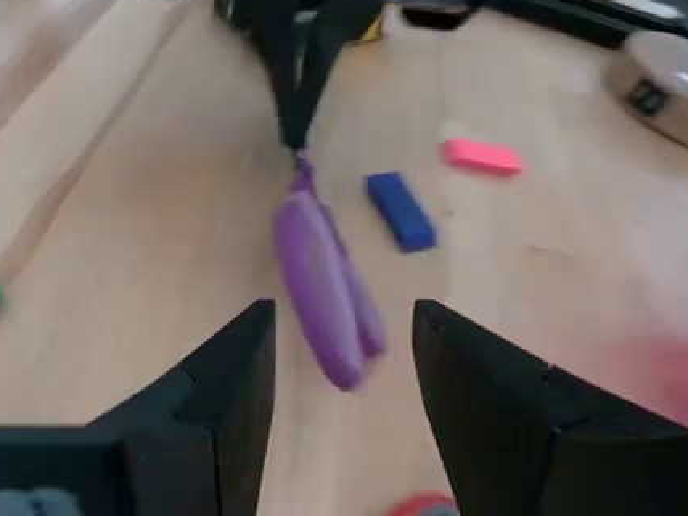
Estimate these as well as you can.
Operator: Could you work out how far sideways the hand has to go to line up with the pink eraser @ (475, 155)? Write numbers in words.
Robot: right by ten centimetres
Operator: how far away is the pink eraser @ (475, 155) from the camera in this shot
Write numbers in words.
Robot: thirty-two centimetres
